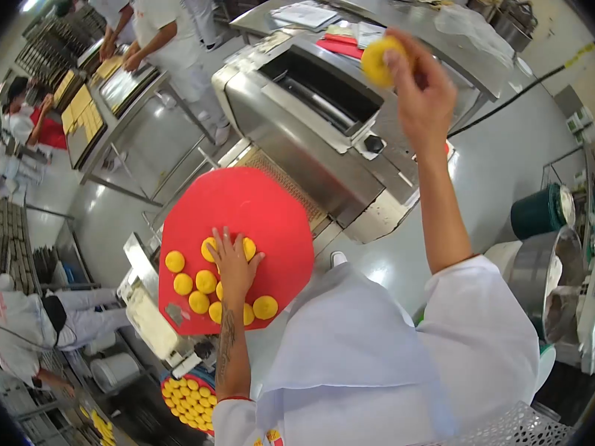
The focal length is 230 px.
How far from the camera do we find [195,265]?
522 mm

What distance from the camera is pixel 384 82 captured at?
0.192 meters

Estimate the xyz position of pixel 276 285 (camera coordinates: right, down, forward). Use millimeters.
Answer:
(-47, 140, 498)

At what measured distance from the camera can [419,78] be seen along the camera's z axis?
0.563ft

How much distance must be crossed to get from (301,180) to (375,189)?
0.266 metres

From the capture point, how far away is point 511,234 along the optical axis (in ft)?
4.091

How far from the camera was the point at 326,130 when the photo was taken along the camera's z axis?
467 mm

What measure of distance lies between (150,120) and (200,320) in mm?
1960

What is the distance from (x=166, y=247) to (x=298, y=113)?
50.5cm

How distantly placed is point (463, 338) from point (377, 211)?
316 millimetres

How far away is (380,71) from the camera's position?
18.6 cm

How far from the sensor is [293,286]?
505 mm

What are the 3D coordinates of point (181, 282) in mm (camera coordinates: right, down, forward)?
(-299, 156, 525)

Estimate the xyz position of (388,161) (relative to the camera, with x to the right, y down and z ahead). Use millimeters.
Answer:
(202, -136, 465)

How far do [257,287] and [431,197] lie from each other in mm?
394

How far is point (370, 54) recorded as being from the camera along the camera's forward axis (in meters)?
0.183

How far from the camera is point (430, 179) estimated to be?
9.50 inches
